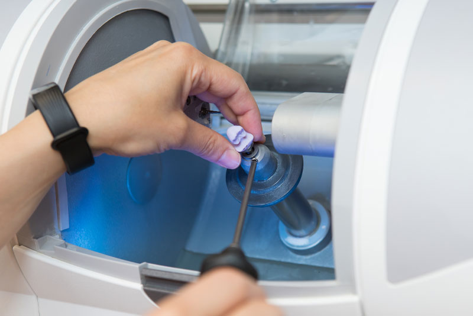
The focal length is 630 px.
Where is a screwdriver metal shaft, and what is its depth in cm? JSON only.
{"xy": [244, 204], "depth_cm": 47.6}
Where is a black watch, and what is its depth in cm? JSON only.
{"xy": [64, 127], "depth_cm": 47.4}
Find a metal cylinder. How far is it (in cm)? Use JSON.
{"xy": [307, 124], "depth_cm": 48.4}
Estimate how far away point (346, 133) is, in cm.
42.8
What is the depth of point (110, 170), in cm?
59.1
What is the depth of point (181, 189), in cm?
71.6
